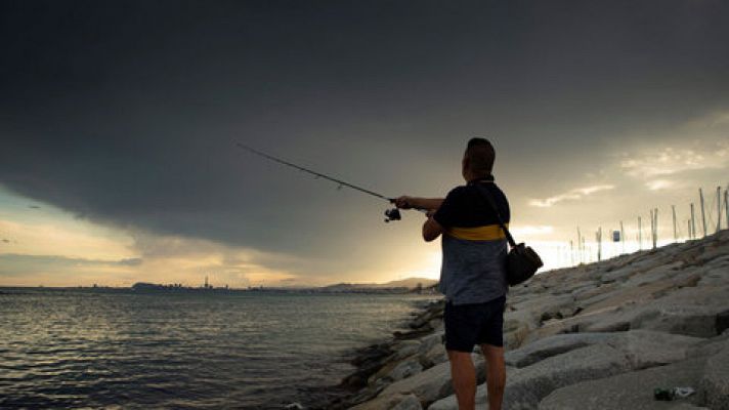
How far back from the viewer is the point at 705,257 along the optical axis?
53.6 feet

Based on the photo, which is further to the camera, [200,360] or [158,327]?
[158,327]

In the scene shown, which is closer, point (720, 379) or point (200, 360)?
point (720, 379)

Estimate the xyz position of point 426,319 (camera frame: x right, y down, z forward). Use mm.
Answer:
(4638, 8547, 33500)

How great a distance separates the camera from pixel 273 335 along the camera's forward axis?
85.1ft

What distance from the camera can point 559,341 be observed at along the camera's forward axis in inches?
249

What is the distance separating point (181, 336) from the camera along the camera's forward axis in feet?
84.3

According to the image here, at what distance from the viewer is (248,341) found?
23.0 metres

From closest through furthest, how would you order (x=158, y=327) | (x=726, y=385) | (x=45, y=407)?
(x=726, y=385) → (x=45, y=407) → (x=158, y=327)

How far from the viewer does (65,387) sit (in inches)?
494

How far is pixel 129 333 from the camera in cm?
2794

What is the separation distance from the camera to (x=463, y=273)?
366cm

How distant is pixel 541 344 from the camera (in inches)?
255

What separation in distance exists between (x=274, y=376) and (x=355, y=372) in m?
2.62

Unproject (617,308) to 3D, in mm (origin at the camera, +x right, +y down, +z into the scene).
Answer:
(4978, 2021, 8789)

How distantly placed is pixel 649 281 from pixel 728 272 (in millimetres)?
2828

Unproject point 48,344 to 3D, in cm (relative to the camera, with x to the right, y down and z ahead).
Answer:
(-1550, 686, 2195)

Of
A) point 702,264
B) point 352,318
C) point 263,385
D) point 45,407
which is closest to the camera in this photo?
point 45,407

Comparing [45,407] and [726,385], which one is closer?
[726,385]

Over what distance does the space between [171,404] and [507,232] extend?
10419mm

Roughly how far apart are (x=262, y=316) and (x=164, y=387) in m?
34.0

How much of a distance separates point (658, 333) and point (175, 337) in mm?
24984

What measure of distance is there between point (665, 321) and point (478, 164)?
4.55 m
